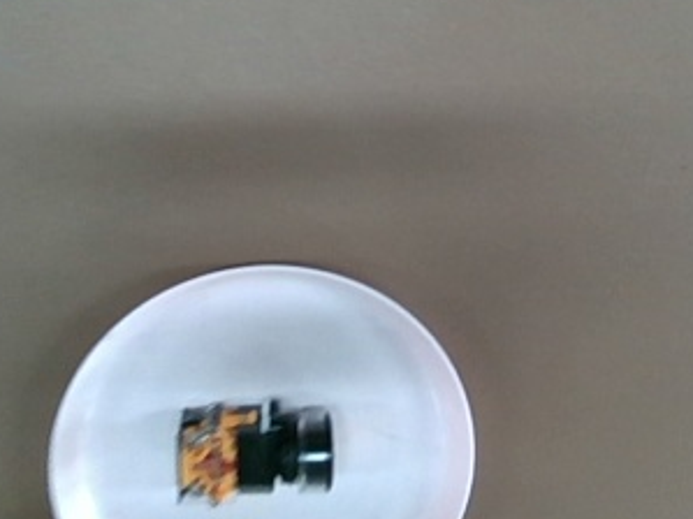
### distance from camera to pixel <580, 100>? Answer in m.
0.394 metres

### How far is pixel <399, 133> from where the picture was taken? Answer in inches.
15.3 inches

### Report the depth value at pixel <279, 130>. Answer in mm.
381 millimetres

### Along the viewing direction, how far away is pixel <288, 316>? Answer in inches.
15.7 inches

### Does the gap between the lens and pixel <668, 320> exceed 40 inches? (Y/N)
N

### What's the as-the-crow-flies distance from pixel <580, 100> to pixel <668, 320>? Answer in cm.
11.4 centimetres

